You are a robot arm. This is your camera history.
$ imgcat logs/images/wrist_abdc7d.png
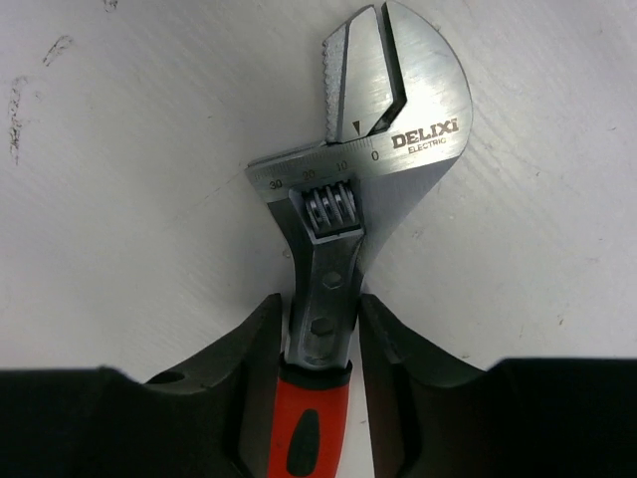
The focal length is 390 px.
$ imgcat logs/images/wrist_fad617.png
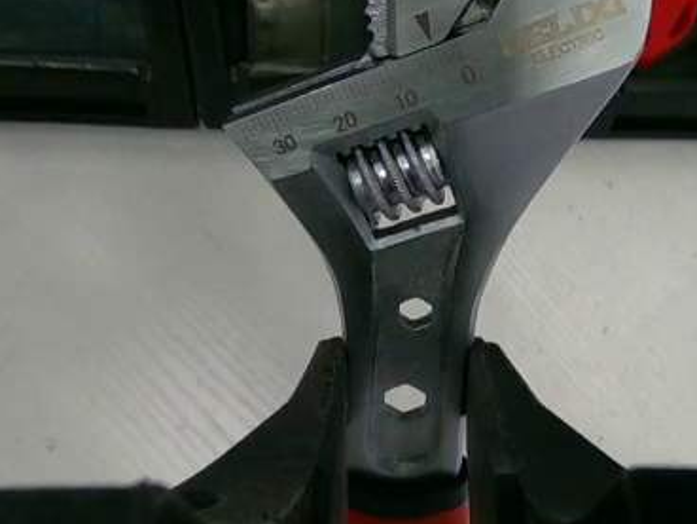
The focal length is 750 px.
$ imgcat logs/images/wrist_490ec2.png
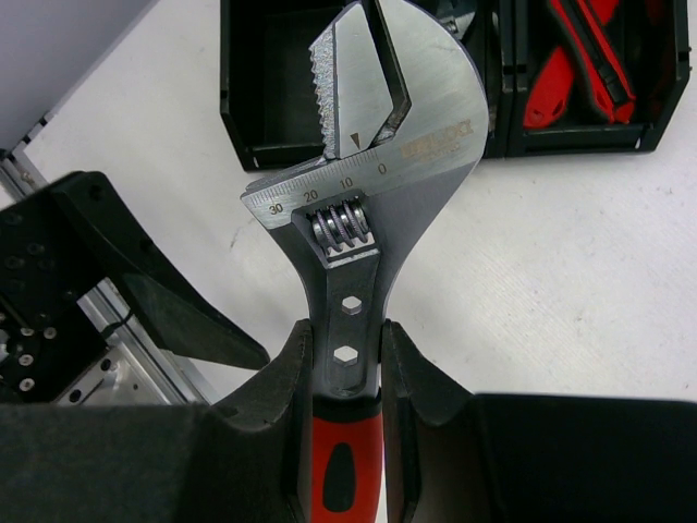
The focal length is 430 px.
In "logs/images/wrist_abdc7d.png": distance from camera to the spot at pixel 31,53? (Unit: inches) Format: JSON {"answer_in": 4.4}
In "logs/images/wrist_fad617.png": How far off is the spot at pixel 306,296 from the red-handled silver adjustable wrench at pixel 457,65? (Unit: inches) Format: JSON {"answer_in": 7.3}
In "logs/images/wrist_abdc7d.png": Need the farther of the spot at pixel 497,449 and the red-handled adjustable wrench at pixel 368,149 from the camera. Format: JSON {"answer": "red-handled adjustable wrench at pixel 368,149"}
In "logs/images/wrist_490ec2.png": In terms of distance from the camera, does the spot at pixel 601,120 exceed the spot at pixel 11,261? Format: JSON {"answer": true}
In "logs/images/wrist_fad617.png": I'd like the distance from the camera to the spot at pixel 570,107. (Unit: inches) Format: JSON {"answer_in": 4.1}
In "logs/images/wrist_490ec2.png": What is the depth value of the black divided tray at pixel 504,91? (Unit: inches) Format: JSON {"answer_in": 12.7}
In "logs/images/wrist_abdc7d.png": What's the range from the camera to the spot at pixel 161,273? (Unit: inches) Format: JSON {"answer_in": 5.6}
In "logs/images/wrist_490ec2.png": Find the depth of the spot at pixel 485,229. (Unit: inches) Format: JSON {"answer_in": 15.6}
